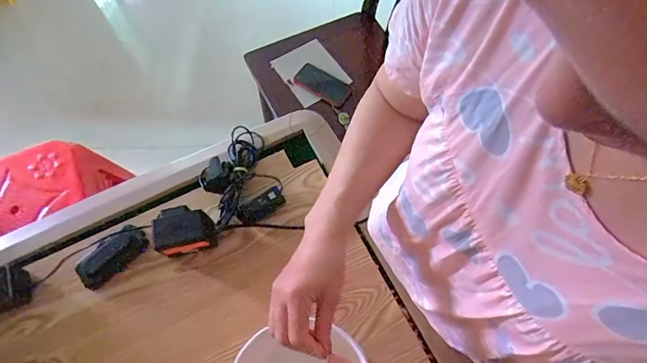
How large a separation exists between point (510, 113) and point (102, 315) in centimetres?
61.4

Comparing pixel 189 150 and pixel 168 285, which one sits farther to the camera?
pixel 189 150

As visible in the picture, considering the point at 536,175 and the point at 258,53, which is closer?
the point at 536,175

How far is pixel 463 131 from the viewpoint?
0.318 metres

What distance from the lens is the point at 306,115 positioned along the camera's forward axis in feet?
2.471

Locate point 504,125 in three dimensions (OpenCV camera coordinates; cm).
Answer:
(12.5, -3.9, 28.3)

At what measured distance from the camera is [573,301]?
0.914 feet

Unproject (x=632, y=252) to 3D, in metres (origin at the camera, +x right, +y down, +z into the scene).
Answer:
(0.180, 0.041, 0.237)

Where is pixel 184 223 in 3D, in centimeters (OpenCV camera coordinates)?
(-20.5, 6.2, 59.9)

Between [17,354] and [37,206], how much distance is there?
0.373 metres

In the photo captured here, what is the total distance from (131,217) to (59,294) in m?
0.149

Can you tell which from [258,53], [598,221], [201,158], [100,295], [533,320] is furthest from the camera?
[258,53]

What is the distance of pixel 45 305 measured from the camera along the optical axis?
605 mm

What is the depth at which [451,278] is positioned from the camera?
0.420 m

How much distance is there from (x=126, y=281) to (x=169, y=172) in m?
0.189

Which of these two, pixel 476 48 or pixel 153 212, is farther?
pixel 153 212

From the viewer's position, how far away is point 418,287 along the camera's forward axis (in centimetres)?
49.6

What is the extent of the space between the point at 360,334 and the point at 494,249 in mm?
318

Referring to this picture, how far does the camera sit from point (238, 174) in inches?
25.99

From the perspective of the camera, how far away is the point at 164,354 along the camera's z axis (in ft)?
1.912

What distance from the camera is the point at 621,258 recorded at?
244 millimetres

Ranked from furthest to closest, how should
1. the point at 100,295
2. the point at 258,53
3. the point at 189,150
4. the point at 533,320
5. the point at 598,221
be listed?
1. the point at 189,150
2. the point at 258,53
3. the point at 100,295
4. the point at 533,320
5. the point at 598,221

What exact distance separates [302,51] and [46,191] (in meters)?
0.742
